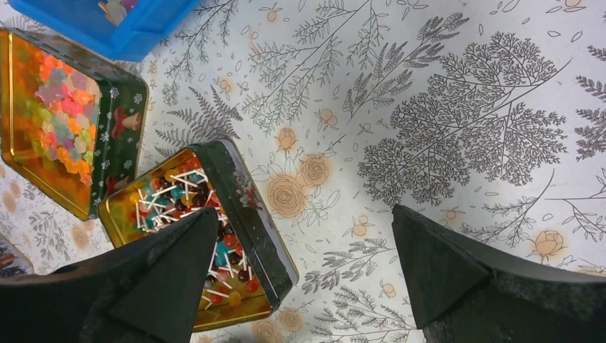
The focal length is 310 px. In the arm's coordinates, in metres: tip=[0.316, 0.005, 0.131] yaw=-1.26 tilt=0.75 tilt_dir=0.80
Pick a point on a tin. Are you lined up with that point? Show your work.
Tin: pixel (74, 100)
Spot straight below the gripper: (366, 164)
Gap right in the image ~ -0.362 m
Gap up in the image ~ 0.057 m
Image right, in the arm's axes = (cos(yaw), sin(yaw)) = (cos(-1.26), sin(-1.26)) = (0.306, -0.952)
Image up, in the arm's axes = (-sin(yaw), cos(yaw)) = (0.952, 0.306)
Move = gap right * image right + gap up * image up = -0.362 * (0.306, -0.952) + 0.057 * (0.952, 0.306) = (-0.057, 0.362) m
New position = tip + move = (0.316, 0.005) + (-0.057, 0.362) = (0.259, 0.367) m
Length of the move = sqrt((-0.057)**2 + 0.362**2) = 0.366 m
Lined up (within 0.02 m)? 0.366 >= 0.02, so no
